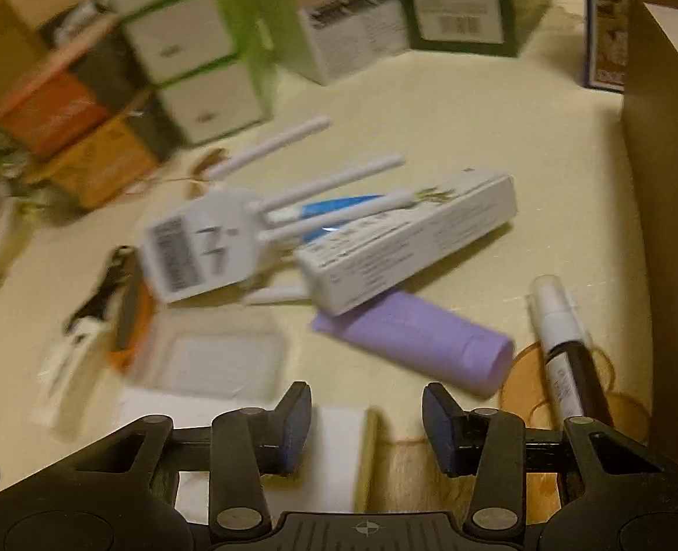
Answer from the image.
How far from the camera would you say the spot at pixel (x=601, y=246) is?
(a) 10 cm
(b) 23 cm
b

How far from the camera would you say the spot at pixel (x=154, y=98) is?
(a) 40 cm
(b) 7 cm
(c) 13 cm
(d) 23 cm
a

How far from the camera would you say the spot at pixel (x=343, y=120) is?
(a) 39 cm
(b) 113 cm
(c) 56 cm
(d) 80 cm
a

How far from the camera would you say the spot at pixel (x=392, y=63) is?
(a) 45 cm
(b) 28 cm
a

How far from the camera would you say the spot at pixel (x=119, y=338) is?
(a) 53 cm
(b) 14 cm
(c) 104 cm
(d) 27 cm
d

How far from the camera would you say the spot at pixel (x=246, y=377) is?
(a) 24 cm
(b) 13 cm
a

Between the spot at pixel (x=283, y=255) and the spot at pixel (x=601, y=246), what's the distance?
(a) 97 cm
(b) 20 cm
(c) 44 cm
(d) 211 cm
b

